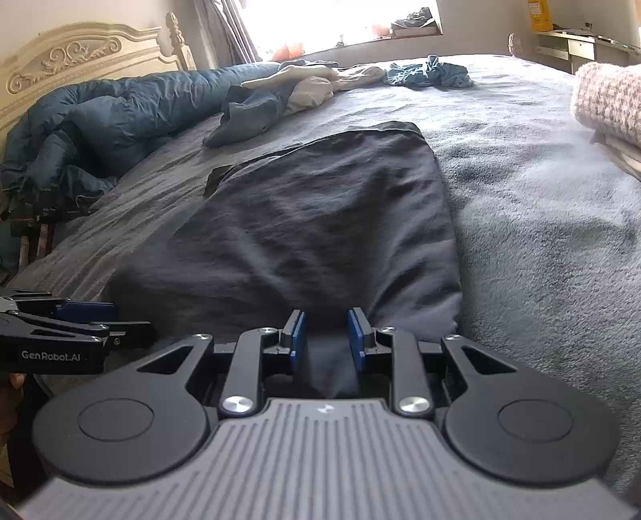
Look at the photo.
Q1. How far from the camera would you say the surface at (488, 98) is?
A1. 43.2 cm.

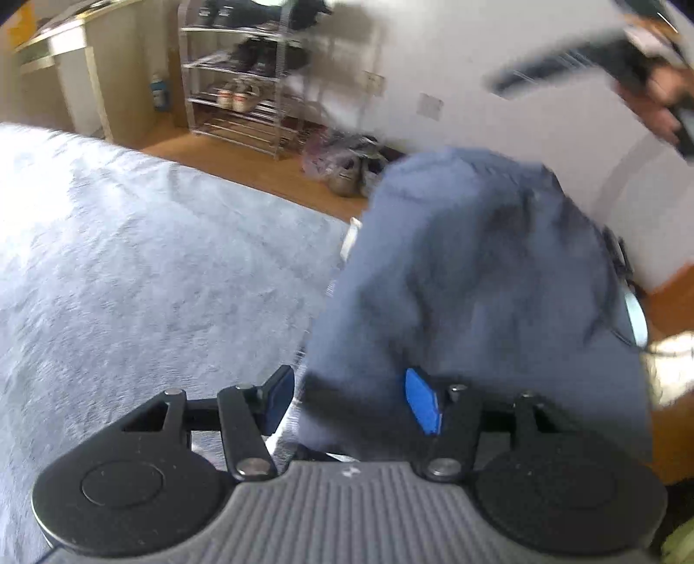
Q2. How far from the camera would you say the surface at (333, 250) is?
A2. 31.5 cm.

